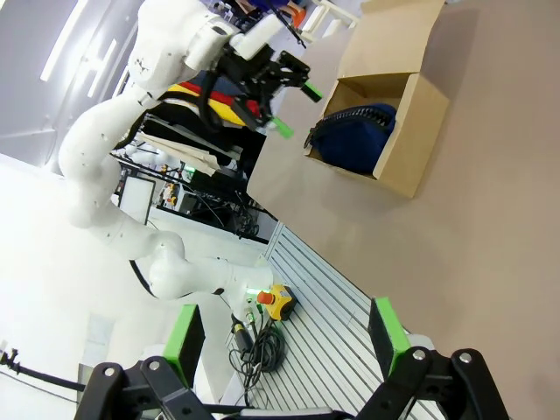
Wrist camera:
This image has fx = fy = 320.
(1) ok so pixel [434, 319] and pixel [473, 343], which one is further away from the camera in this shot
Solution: pixel [434, 319]
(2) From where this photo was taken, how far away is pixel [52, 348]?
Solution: around 1605mm
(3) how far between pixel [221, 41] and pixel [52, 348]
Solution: around 2191mm
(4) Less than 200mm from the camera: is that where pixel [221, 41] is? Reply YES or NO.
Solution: NO
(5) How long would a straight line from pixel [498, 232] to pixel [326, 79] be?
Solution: around 672mm
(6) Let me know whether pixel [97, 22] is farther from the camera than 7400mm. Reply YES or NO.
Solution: NO
